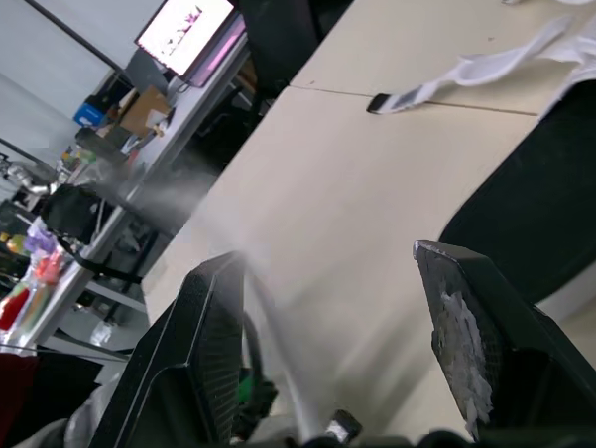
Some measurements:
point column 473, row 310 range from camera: 6.8 cm
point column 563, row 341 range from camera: 6.2 cm
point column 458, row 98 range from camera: 32.0 cm
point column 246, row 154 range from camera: 61.3 cm
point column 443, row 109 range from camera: 32.6 cm
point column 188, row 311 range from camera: 7.1 cm
